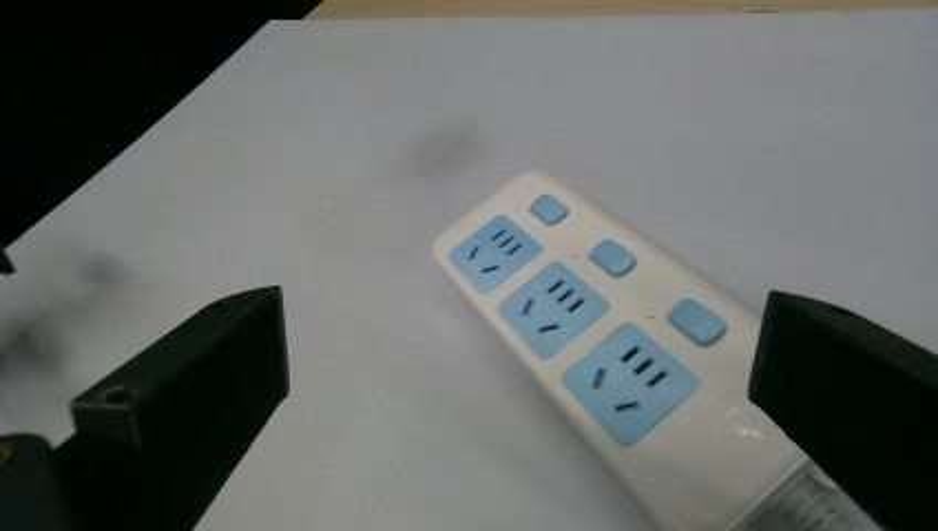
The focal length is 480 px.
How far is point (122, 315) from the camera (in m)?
0.346
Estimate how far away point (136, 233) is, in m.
0.410
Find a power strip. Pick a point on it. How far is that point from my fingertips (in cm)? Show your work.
Where the fingertips would meet: pixel (506, 293), depth ≈ 11.2 cm
Power strip: pixel (598, 332), depth ≈ 18.0 cm
Forward = object depth − fingertip depth = 18.0 − 11.2 = 6.8 cm
Right of the fingertips ≈ 4.0 cm
Down from the fingertips ≈ 1.9 cm
Straight-line distance = √(forward² + right² + down²) = √(6.8² + 4.0² + 1.9²) = 8.1 cm
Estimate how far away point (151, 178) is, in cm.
46.8
